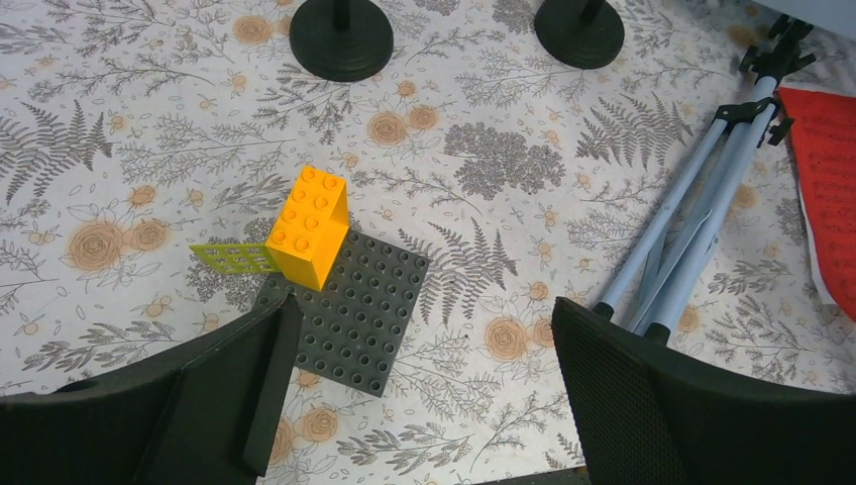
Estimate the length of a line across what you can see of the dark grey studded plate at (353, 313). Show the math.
Actual size ≈ 12.6 cm
Opposite edges: (311, 371), (363, 233)
Size in the image = √((363 − 311)² + (371 − 233)²) = 147 px
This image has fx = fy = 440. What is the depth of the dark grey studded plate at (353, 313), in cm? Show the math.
Distance from the camera = focal length × actual size ÷ size in the image = 440 × 12.6 ÷ 147 = 37.7 cm
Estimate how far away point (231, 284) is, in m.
0.372
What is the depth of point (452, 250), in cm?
41.3
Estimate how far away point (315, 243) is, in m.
0.286
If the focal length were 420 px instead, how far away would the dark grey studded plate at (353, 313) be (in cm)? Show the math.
Distance from the camera = focal length × actual size ÷ size in the image = 420 × 12.6 ÷ 147 = 36.0 cm
